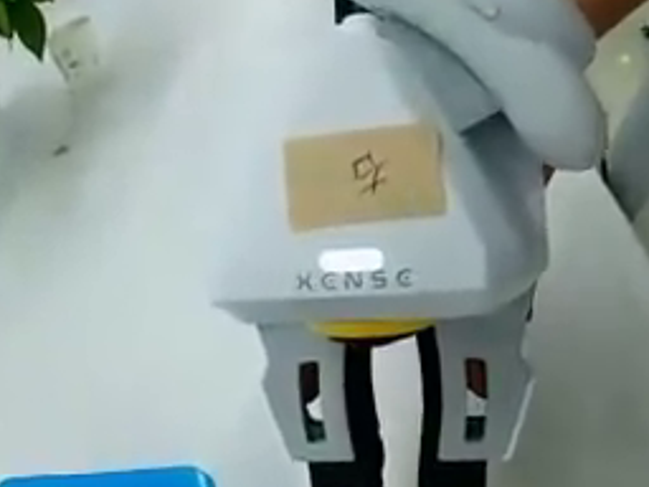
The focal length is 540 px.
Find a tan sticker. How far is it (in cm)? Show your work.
Pixel: (363, 178)
Edge pixels: (286, 185), (442, 167)
Span in pixels = √((442 − 286)² + (185 − 167)²) = 157 px
True span ≈ 2.5 cm
Depth = focal length × true span / span in pixels = 540 × 2.5 / 157 = 8.6 cm
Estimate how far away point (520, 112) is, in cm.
8.3
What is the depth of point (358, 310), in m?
0.088
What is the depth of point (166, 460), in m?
0.257
